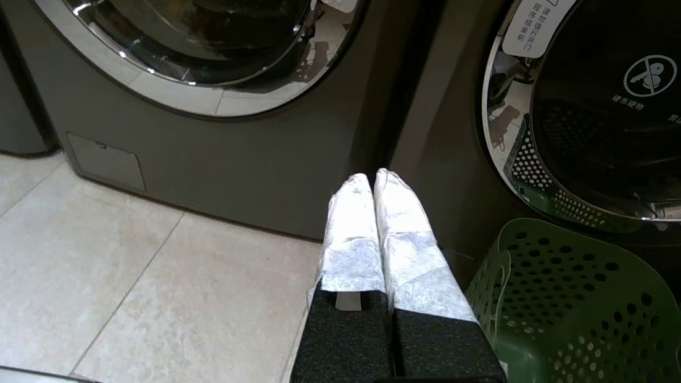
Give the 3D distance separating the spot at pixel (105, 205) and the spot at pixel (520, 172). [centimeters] about 85.3 centimetres
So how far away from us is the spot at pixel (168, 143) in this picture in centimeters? about 77.6 centimetres
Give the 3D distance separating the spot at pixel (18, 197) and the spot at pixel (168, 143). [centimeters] about 39.8 centimetres
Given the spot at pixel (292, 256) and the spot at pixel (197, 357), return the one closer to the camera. the spot at pixel (197, 357)
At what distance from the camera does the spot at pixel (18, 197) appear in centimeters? about 86.9 centimetres
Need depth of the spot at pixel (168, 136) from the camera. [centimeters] about 76.3 centimetres
